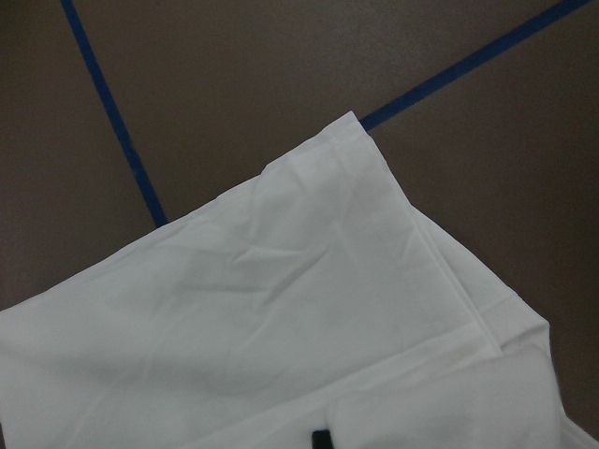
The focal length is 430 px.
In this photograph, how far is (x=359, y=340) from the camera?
267 mm

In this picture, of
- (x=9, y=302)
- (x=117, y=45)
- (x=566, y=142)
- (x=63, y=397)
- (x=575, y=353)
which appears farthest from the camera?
(x=117, y=45)

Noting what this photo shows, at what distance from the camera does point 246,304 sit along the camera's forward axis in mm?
287

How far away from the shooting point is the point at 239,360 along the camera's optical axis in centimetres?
28.0

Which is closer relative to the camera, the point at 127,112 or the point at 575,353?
the point at 575,353

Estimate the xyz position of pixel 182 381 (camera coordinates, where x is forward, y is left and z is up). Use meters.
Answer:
(0.286, 0.078, -0.105)

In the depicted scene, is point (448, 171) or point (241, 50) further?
point (241, 50)

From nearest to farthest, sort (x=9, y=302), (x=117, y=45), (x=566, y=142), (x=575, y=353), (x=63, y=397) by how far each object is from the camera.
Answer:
1. (x=575, y=353)
2. (x=566, y=142)
3. (x=63, y=397)
4. (x=9, y=302)
5. (x=117, y=45)

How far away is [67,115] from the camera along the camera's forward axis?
350 mm

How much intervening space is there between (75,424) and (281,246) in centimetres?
18.9

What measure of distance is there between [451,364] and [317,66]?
0.706 ft

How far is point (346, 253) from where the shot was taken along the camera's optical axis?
0.28m

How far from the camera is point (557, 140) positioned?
26.4 cm

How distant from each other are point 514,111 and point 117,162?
28.2 centimetres

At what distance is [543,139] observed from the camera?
0.871ft

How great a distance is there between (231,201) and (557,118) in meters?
0.21

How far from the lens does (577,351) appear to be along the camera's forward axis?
0.24 metres

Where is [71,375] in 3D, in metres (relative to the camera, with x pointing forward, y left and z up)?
(0.305, 0.162, -0.108)

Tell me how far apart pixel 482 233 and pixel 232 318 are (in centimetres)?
16.7

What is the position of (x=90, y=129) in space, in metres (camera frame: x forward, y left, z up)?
(0.342, 0.166, 0.074)

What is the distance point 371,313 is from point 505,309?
0.254 feet

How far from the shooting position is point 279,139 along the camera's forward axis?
30.4 centimetres

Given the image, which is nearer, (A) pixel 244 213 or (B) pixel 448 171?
(B) pixel 448 171
